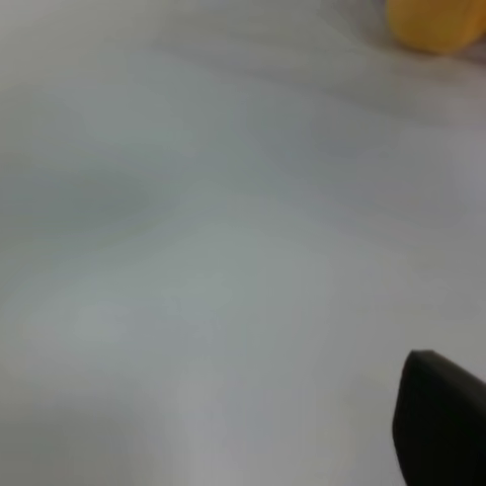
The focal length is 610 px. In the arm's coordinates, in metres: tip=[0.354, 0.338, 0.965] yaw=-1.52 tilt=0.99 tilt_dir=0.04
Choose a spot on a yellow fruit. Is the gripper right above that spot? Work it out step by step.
Yellow fruit: at (436, 26)
Where the gripper would land: below the picture
Offset right in the picture ≈ 0.196 m
Offset up in the picture ≈ 0.334 m
Picture right, in the arm's axes = (cos(yaw), sin(yaw)) = (cos(-1.52), sin(-1.52)) = (0.051, -0.999)
Picture up, in the arm's axes = (-sin(yaw), cos(yaw)) = (0.999, 0.051)
Move = offset right · picture right + offset up · picture up = 0.196 · (0.051, -0.999) + 0.334 · (0.999, 0.051) = (0.344, -0.179) m
Goal = tip + move = (0.354, 0.338) + (0.344, -0.179) = (0.698, 0.159) m
Distance to move = √(0.344² + (-0.179)²) = 0.388 m
Lined up (within 0.02 m)? 0.388 ≥ 0.02, so no
